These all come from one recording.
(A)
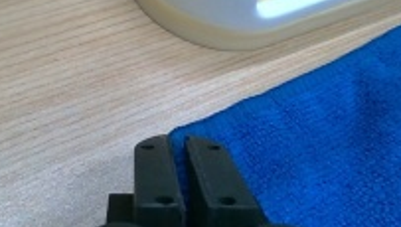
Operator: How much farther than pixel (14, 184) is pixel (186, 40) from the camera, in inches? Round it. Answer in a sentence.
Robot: The additional distance from the camera to pixel (186, 40), beyond pixel (14, 184), is 2 in.
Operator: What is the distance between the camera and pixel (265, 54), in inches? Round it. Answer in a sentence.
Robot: In this image, the depth of pixel (265, 54) is roughly 6 in.
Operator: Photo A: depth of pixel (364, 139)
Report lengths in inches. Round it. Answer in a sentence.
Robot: The camera sees pixel (364, 139) at a depth of 5 in.
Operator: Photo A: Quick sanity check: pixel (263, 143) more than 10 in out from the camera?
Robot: No
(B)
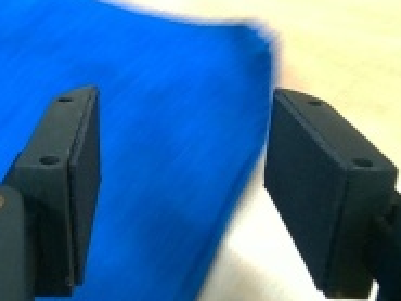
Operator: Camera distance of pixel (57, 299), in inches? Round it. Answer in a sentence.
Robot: The camera is separated from pixel (57, 299) by 5 in.
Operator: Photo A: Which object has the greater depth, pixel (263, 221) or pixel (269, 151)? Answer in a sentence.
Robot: Seen from the camera, of pixel (263, 221) and pixel (269, 151) the further one is pixel (269, 151).
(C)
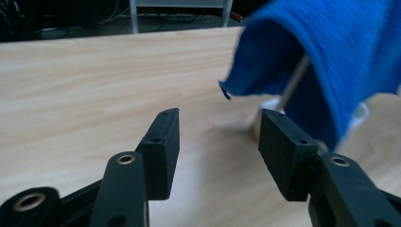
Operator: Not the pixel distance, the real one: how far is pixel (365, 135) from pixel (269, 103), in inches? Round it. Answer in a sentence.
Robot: The distance from pixel (365, 135) to pixel (269, 103) is 6 in.
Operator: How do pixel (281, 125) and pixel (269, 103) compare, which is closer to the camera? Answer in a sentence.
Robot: Comparing pixel (281, 125) and pixel (269, 103), the smaller distance from the camera belongs to pixel (281, 125).
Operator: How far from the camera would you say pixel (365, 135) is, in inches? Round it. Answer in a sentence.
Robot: In this image, the depth of pixel (365, 135) is roughly 11 in.
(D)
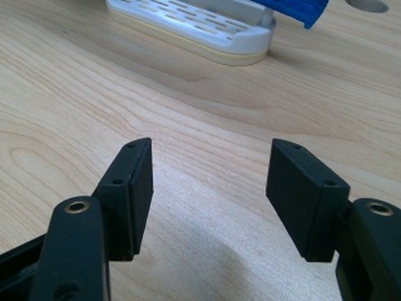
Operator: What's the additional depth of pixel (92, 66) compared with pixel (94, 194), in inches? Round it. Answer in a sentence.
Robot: Subtracting the depth of pixel (94, 194) from that of pixel (92, 66) gives 5 in.
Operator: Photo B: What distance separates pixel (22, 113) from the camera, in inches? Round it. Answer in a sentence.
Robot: From where the picture was taken, pixel (22, 113) is about 6 in away.
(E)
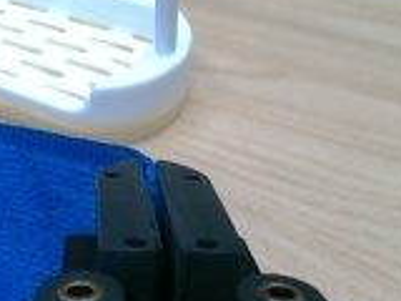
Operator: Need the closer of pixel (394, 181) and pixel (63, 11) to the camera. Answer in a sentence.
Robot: Pixel (394, 181) and pixel (63, 11) differ in depth, and the closer of them is pixel (394, 181).
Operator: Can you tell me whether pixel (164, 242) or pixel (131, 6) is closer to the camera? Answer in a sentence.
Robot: Of pixel (164, 242) and pixel (131, 6), the lower depth value goes to pixel (164, 242).
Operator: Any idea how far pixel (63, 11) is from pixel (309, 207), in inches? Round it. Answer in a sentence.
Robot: A string stretched from pixel (63, 11) to pixel (309, 207) would measure 5 in.
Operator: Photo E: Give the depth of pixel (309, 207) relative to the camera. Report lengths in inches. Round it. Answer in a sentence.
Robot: The distance between the lens and pixel (309, 207) is 7 in.
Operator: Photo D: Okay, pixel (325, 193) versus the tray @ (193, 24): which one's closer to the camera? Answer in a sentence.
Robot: Of pixel (325, 193) and the tray @ (193, 24), the camera is closer to pixel (325, 193).
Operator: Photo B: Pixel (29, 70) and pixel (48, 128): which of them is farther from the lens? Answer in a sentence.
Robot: Between pixel (29, 70) and pixel (48, 128), the greater distance from the camera belongs to pixel (29, 70).
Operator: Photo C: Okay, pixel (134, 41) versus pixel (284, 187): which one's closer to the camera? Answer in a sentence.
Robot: Checking pixel (134, 41) against pixel (284, 187), the one with less depth is pixel (284, 187).
